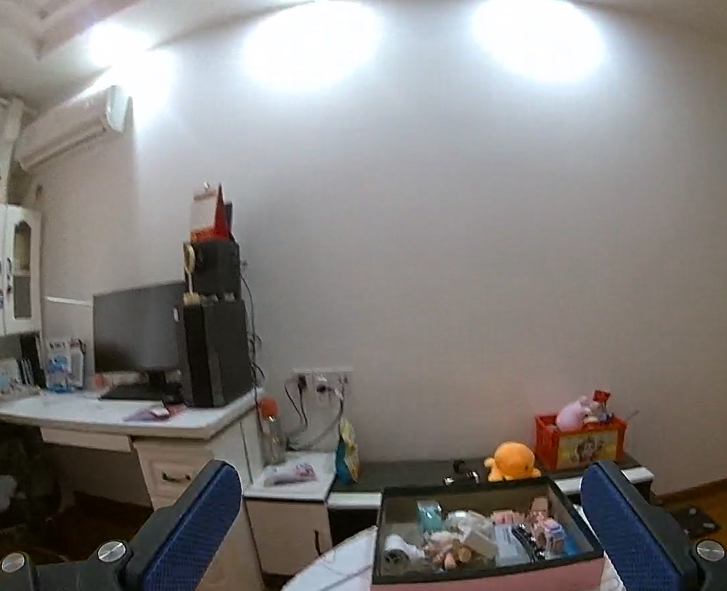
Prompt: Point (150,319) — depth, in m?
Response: Maybe 1.5 metres.

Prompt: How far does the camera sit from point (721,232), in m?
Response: Roughly 1.4 metres from the viewpoint.

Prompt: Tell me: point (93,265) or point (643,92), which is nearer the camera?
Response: Pretty sure it's point (643,92).

